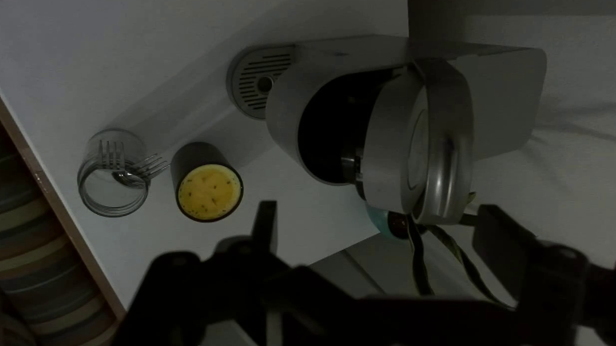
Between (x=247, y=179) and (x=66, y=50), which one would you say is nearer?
(x=66, y=50)

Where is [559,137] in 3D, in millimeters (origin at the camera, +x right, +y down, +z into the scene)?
(484, -68, 700)

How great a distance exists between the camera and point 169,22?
19.10 inches

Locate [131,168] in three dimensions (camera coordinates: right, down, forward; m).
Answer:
(-0.190, -0.005, 0.395)

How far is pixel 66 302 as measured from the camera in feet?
2.02

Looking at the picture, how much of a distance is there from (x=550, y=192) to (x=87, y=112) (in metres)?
0.85

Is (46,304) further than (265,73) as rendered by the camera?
Yes

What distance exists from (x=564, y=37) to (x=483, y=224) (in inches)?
25.96

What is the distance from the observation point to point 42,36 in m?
0.44

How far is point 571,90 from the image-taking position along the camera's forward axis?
64.8 centimetres

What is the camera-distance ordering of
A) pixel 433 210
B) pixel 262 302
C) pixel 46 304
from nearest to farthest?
pixel 262 302, pixel 433 210, pixel 46 304

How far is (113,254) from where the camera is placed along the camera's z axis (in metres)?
0.57

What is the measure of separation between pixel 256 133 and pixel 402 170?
37.6cm

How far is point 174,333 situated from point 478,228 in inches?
5.16

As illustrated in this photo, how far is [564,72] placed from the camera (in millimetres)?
650

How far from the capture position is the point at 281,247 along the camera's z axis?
2.329 ft

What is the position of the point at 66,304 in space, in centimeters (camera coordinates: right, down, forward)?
(-40.5, 22.2, 61.6)

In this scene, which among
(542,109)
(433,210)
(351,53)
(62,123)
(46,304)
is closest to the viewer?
(433,210)

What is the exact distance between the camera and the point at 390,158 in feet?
0.85

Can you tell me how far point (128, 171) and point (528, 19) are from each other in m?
0.73

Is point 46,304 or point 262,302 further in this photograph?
point 46,304

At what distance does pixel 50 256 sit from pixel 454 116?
0.63 meters

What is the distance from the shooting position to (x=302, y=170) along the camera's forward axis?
0.66 m
